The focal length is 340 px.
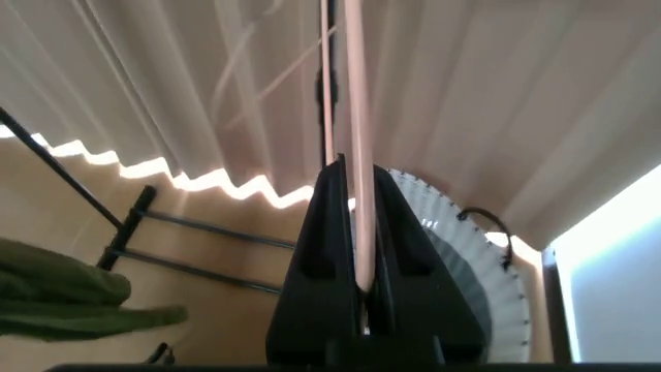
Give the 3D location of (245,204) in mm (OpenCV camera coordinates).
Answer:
(-300, 58, 1197)

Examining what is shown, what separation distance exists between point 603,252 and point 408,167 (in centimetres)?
56.9

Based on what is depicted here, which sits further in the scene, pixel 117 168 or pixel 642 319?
pixel 117 168

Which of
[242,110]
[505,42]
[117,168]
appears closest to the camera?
[505,42]

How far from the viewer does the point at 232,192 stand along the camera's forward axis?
3.995 ft

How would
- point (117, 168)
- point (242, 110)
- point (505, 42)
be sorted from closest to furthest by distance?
point (505, 42) < point (242, 110) < point (117, 168)

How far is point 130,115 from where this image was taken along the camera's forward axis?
1.025 metres

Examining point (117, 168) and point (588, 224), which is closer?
point (588, 224)

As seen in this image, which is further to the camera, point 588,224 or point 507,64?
point 588,224

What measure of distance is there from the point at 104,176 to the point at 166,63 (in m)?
0.636

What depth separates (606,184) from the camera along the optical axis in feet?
2.797

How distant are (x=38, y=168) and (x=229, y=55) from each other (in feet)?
3.319

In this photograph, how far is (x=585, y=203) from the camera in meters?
0.921

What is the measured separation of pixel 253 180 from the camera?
4.068ft

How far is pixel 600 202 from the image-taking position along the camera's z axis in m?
0.886

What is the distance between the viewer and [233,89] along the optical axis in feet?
2.914

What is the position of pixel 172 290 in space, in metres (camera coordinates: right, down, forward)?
(-0.489, 0.322, 1.040)

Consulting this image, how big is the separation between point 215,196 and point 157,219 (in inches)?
8.23

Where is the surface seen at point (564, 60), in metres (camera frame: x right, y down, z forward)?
(0.509, -0.276, 0.717)

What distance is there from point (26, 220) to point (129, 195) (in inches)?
13.78

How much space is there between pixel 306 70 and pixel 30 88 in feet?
2.725

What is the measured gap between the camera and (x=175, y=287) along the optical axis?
1.046m

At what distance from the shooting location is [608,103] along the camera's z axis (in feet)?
2.530
